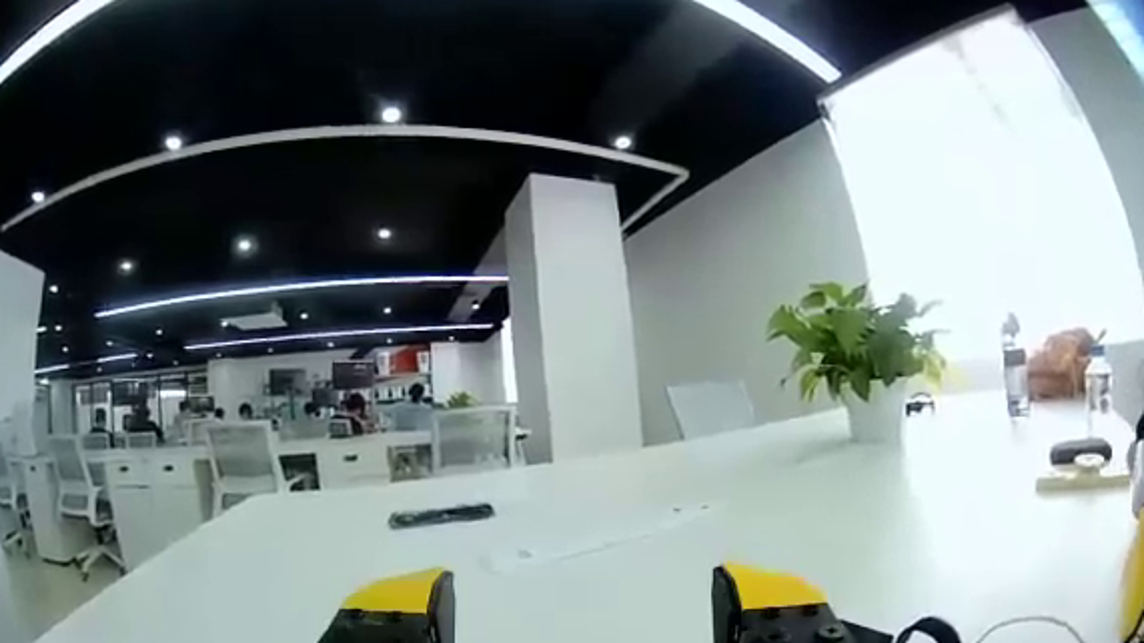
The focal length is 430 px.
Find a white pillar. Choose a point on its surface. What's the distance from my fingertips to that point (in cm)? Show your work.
Where the fingertips would meet: at (565, 541), depth ≈ 12.4 cm
White pillar: at (565, 263), depth ≈ 300.6 cm
Forward = object depth - fingertip depth = 300.6 - 12.4 = 288.2 cm
Right of the fingertips ≈ -5.8 cm
Down from the fingertips ≈ -88.5 cm
Total distance = √(forward² + right² + down²) = √(288.2² + (-5.8)² + (-88.5)²) = 301.5 cm
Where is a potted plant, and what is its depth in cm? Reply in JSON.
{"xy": [860, 347], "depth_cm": 69.8}
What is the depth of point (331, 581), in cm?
28.8
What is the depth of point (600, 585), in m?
0.29
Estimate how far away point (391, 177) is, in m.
2.94
